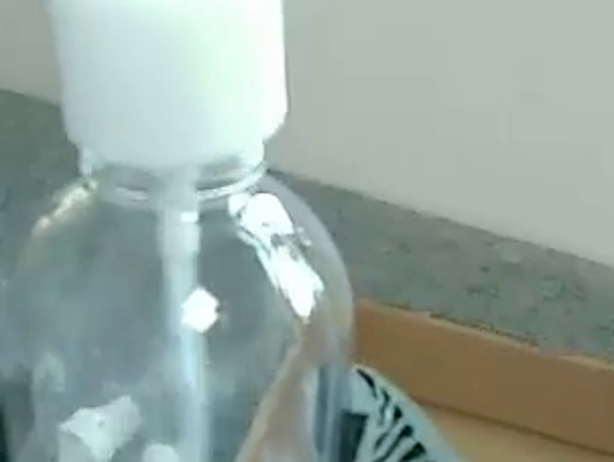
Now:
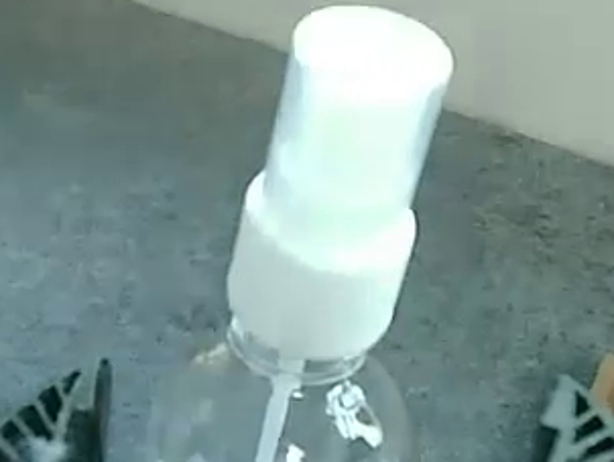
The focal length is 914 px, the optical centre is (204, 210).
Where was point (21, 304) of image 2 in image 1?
out of view
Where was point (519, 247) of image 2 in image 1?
hidden
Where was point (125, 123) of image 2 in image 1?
out of view
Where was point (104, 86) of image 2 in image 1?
out of view
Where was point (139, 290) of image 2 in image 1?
out of view
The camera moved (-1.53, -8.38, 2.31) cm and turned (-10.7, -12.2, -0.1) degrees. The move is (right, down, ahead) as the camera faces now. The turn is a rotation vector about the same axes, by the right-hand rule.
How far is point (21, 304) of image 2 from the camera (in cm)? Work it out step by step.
Match in image 1: out of view, so can't triangulate
Depth ≈ 42.1 cm
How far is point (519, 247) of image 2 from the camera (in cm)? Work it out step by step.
Match in image 1: hidden, so can't triangulate
Depth ≈ 41.8 cm
